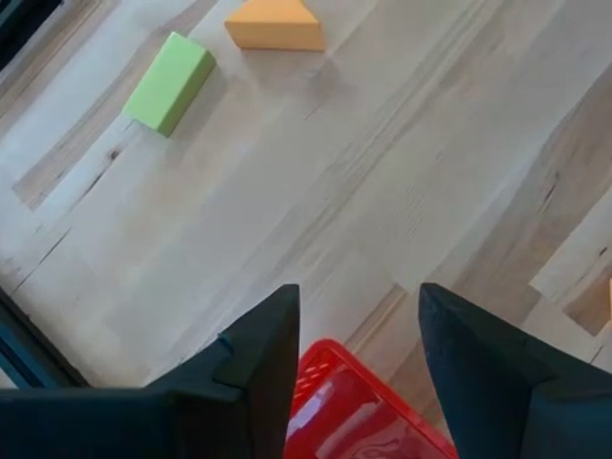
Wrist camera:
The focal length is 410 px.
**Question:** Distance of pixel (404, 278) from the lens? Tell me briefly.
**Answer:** Maybe 9.4 in.

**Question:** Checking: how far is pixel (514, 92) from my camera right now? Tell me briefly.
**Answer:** Maybe 9.5 in.

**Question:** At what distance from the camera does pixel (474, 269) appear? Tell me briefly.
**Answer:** It's about 9.2 in away.

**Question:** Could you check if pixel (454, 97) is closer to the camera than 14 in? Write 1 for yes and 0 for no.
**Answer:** 1

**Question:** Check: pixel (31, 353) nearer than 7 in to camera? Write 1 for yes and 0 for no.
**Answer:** 0

